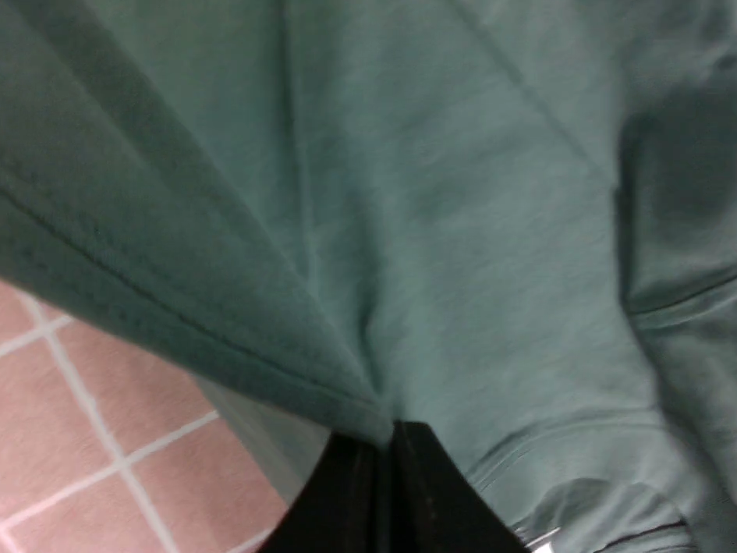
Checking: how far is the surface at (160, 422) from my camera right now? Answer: 237 millimetres
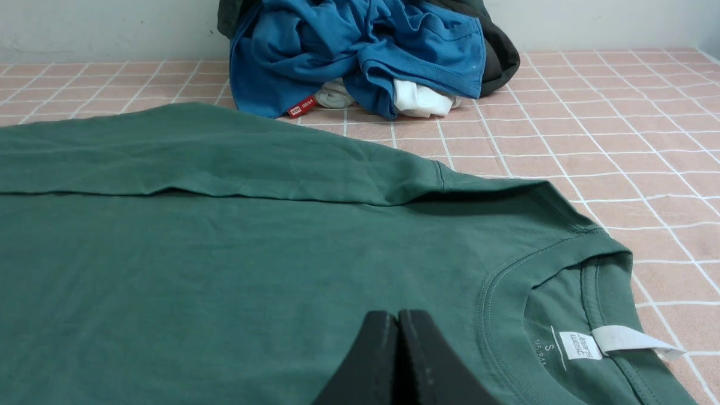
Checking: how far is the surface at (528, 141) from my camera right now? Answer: 532 millimetres
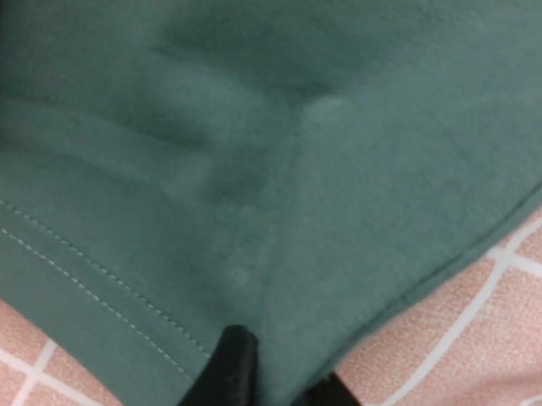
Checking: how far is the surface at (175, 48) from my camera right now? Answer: 121 millimetres
